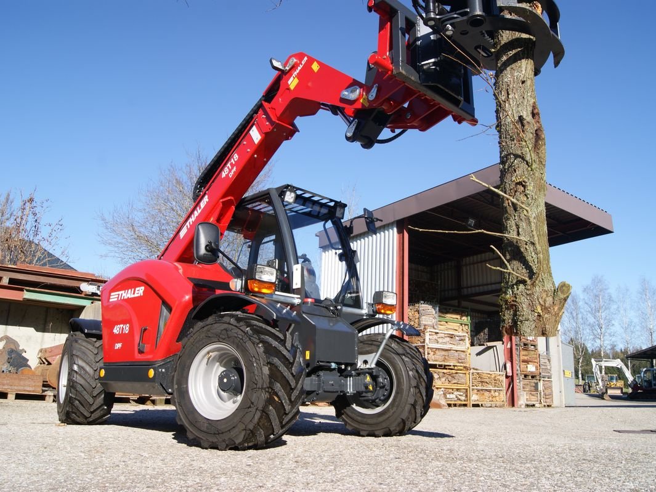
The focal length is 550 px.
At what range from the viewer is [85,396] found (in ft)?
21.0

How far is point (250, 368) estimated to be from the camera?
4276 mm

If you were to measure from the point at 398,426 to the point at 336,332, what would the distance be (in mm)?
1372

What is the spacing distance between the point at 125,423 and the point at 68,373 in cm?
99

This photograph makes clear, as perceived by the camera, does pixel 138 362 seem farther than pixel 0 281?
No

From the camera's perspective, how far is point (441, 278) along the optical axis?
28208 millimetres

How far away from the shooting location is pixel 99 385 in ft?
21.1

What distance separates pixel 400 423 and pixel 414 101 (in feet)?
11.0

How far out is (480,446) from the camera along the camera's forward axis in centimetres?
496

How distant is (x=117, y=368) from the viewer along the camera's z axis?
6.07 meters

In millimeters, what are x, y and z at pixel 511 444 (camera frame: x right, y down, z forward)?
(1734, 1879, 5194)

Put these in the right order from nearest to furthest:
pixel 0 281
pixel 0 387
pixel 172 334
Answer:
pixel 172 334, pixel 0 387, pixel 0 281

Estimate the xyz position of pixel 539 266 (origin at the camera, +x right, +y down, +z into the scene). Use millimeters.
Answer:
(4545, 449, 11778)

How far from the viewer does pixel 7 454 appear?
4.00 meters

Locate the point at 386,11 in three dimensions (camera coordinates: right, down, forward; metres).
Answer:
(0.59, -2.37, 5.58)

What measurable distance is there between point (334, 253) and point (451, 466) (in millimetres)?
2965

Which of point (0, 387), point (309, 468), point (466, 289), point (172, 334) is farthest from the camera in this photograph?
point (466, 289)

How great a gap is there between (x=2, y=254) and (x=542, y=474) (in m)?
27.7

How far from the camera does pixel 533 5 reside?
26.2 ft

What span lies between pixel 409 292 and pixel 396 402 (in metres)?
20.9

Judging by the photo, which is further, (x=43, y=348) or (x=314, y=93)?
(x=43, y=348)

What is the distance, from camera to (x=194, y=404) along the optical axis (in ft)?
15.5

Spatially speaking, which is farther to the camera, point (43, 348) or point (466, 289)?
point (466, 289)
